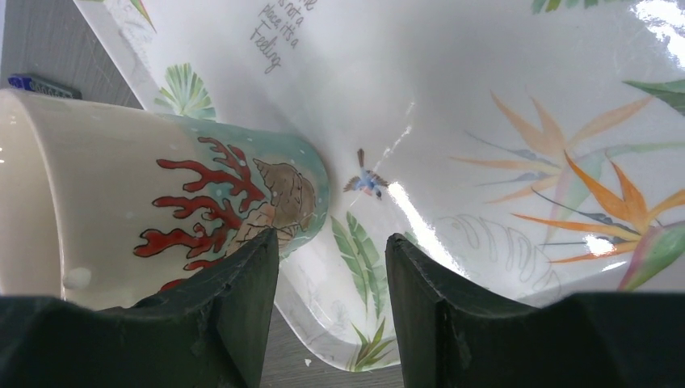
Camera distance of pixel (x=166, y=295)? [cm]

8.0 cm.

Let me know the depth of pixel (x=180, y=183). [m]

0.124 m.

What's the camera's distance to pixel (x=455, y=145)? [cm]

17.4 cm.

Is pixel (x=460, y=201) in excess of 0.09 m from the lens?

Yes.

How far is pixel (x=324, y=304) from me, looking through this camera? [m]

0.270 m.

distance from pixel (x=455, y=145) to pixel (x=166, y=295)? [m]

0.144 m.

